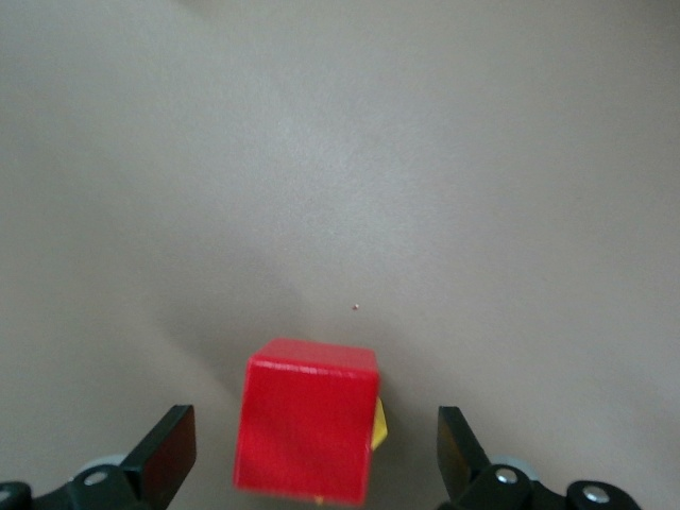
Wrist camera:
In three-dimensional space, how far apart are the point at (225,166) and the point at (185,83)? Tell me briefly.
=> ~0.058 m
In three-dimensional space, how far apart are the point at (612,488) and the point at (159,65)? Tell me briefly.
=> ~0.295 m
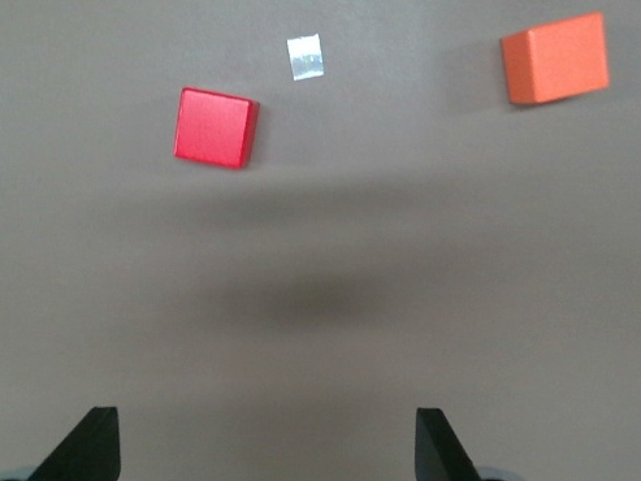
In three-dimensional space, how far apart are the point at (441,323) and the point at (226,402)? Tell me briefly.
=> ~0.200 m
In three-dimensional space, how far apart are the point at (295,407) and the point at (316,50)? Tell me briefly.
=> ~0.302 m
